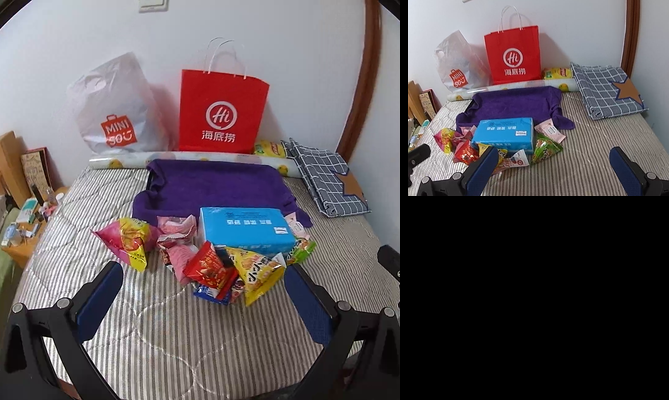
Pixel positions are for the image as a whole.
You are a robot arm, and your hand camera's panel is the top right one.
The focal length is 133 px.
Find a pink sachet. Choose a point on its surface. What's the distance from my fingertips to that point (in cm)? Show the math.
Where the fingertips would meet: pixel (555, 146), depth ~ 12.9 cm
Pink sachet: pixel (551, 131), depth ~ 35.4 cm
Forward = object depth - fingertip depth = 35.4 - 12.9 = 22.5 cm
Right of the fingertips ~ -0.9 cm
Down from the fingertips ~ 2.2 cm
Total distance = sqrt(forward**2 + right**2 + down**2) = sqrt(22.5**2 + (-0.9)**2 + 2.2**2) = 22.6 cm
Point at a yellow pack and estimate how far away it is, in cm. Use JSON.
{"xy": [558, 73], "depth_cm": 62.2}
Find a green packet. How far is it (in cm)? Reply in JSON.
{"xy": [546, 151], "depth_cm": 29.2}
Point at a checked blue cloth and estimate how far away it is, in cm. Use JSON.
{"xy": [606, 91], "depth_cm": 49.6}
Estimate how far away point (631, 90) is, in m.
0.496
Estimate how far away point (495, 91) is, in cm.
51.9
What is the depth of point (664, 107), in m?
0.406
